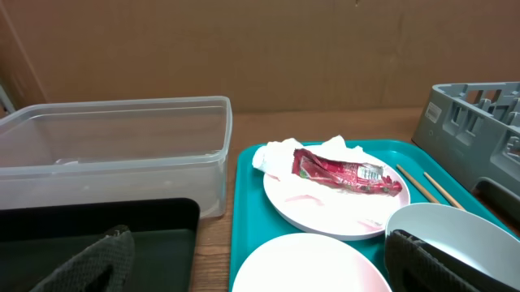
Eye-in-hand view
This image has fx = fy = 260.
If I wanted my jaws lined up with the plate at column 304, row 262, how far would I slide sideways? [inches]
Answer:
Right by 1.5 inches
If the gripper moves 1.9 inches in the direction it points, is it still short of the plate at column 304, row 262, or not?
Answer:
Yep
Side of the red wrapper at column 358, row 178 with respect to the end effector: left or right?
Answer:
Right
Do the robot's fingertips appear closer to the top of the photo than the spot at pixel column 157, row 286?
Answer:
Yep
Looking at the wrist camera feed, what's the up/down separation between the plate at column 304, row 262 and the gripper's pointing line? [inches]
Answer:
Down by 4.7 inches
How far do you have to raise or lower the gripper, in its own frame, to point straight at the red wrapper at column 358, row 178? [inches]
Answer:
Down by 4.4 inches
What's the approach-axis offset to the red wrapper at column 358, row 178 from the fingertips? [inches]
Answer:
Approximately 8.5 inches
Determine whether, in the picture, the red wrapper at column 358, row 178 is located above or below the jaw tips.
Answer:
Above
